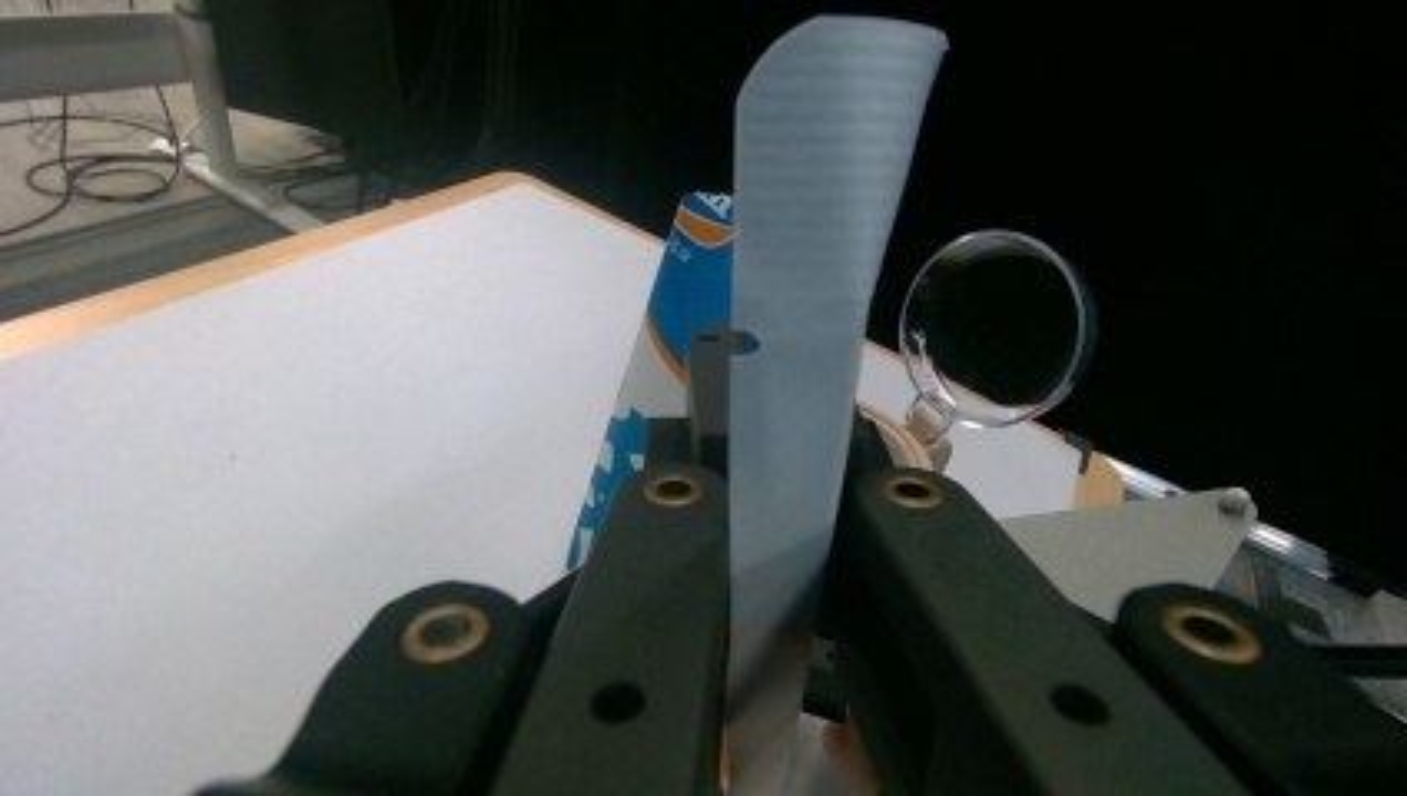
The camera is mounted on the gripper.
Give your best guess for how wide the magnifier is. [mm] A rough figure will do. 79 mm
